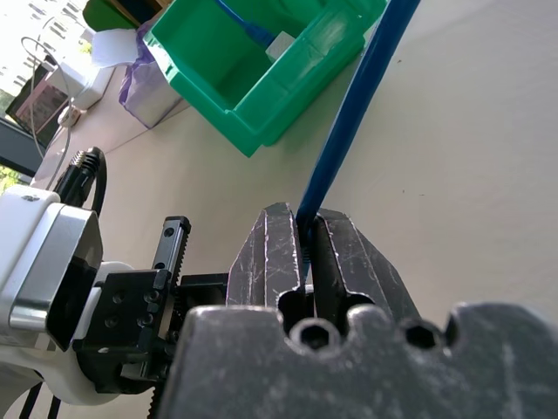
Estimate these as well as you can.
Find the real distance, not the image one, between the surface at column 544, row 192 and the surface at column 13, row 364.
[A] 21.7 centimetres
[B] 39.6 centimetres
A

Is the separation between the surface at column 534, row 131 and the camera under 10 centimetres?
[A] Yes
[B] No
B

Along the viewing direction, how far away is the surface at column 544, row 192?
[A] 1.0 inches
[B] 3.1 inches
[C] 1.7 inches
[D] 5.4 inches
D

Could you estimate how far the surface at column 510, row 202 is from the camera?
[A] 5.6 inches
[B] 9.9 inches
A

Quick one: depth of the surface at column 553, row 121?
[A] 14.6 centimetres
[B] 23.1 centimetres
A

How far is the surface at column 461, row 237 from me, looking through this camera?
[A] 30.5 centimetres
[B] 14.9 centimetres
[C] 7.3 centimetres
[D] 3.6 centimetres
B

